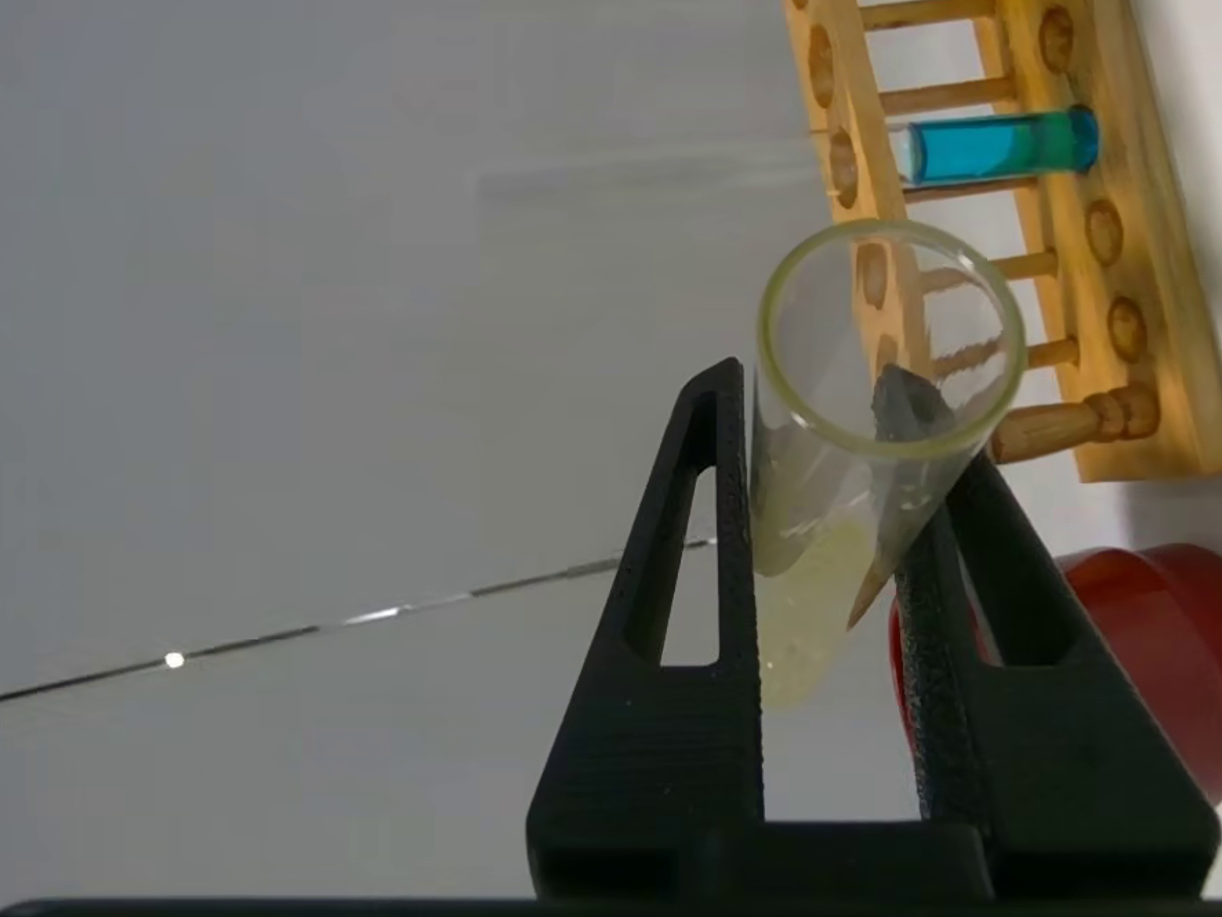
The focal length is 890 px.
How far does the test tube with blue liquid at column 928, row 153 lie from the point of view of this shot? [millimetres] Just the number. 246
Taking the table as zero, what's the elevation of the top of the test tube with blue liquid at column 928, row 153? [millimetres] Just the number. 71
